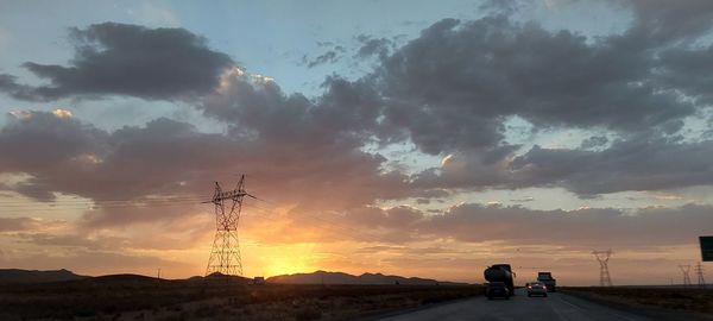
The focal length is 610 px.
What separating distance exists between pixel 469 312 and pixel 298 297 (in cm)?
3588

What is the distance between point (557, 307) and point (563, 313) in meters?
8.69

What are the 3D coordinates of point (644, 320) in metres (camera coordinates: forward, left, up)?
(33.66, -15.82, -8.77)

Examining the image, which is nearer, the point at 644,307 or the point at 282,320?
the point at 282,320

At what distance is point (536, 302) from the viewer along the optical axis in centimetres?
5456

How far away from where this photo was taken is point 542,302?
54969mm

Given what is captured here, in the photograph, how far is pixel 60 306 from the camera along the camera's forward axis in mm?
57531

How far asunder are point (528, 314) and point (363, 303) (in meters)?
24.5

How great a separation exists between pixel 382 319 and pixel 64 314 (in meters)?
28.1

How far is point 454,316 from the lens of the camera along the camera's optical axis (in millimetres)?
33844

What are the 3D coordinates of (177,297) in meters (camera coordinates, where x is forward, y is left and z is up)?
(77.94, 22.73, -17.44)

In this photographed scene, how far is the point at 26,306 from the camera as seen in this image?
5788 centimetres

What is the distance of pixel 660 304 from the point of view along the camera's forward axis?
57469mm

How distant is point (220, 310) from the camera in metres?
46.5

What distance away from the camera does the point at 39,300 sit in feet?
230

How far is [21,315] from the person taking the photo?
45.9 meters

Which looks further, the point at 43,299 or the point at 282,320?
the point at 43,299

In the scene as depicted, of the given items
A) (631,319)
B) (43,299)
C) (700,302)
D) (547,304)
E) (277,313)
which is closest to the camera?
(631,319)

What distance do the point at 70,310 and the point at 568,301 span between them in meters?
45.6

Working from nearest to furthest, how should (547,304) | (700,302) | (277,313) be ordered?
1. (277,313)
2. (547,304)
3. (700,302)

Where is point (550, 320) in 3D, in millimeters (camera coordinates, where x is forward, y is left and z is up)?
(31016, -9827, -8084)

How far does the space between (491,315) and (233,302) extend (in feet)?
108

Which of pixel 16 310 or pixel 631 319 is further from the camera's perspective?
pixel 16 310
